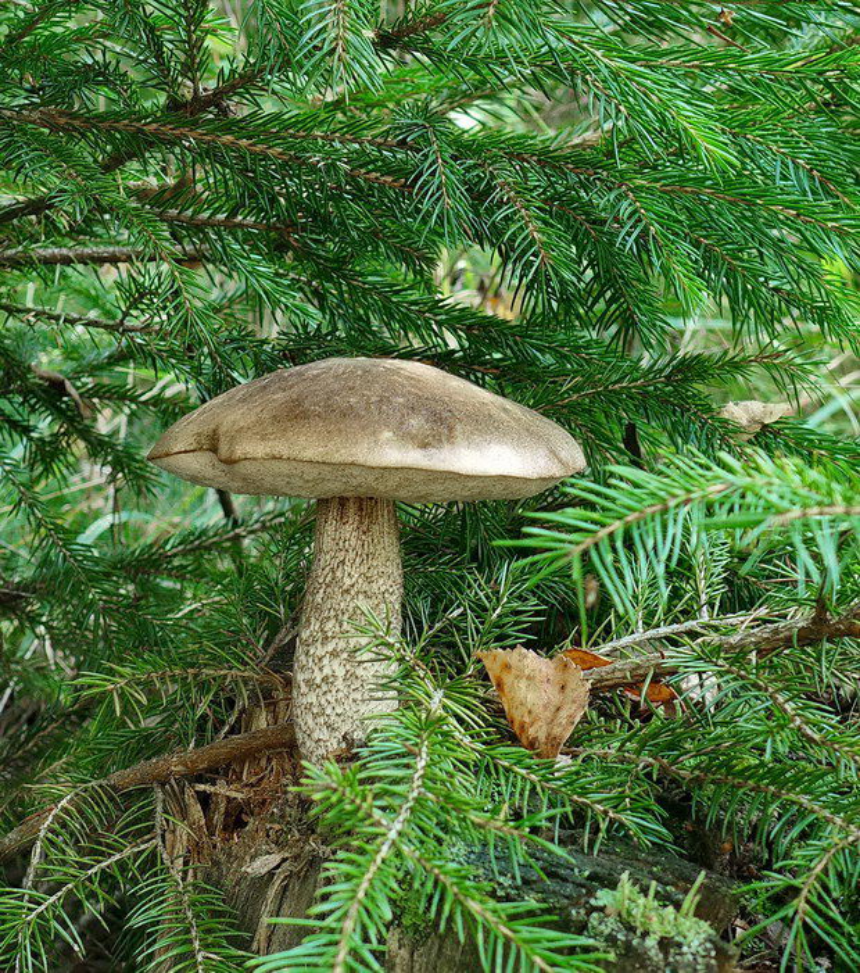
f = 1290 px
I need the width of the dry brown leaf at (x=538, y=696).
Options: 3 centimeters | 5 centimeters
3 centimeters
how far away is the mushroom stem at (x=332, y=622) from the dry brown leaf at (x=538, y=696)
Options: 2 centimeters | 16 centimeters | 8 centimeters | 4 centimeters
8 centimeters
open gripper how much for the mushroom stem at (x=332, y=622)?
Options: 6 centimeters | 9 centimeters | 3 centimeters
3 centimeters
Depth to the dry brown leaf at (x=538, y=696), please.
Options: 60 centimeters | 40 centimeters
40 centimeters
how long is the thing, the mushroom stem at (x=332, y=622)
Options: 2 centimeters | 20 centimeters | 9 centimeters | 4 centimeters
9 centimeters
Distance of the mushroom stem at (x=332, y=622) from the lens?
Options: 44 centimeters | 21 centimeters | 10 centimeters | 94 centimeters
44 centimeters
